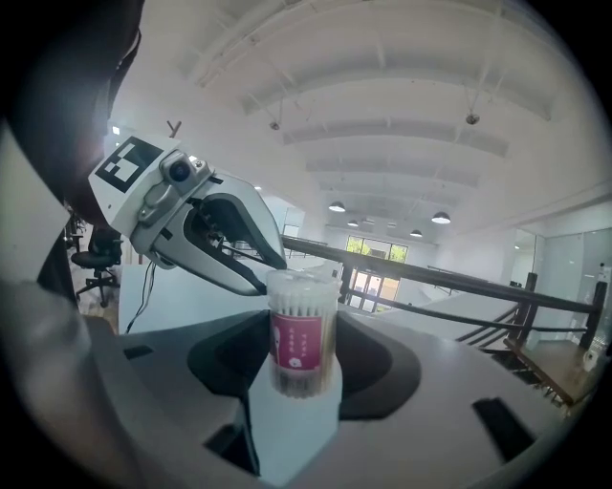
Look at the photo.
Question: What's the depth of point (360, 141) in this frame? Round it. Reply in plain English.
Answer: Estimated at 3.1 metres.

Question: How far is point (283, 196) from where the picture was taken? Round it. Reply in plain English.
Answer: Around 4.7 metres.

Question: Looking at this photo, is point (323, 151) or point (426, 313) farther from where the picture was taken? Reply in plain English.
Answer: I think point (323, 151).

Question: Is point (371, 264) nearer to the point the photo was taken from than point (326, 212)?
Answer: Yep

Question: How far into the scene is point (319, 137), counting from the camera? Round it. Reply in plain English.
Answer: Somewhere near 3.2 metres.

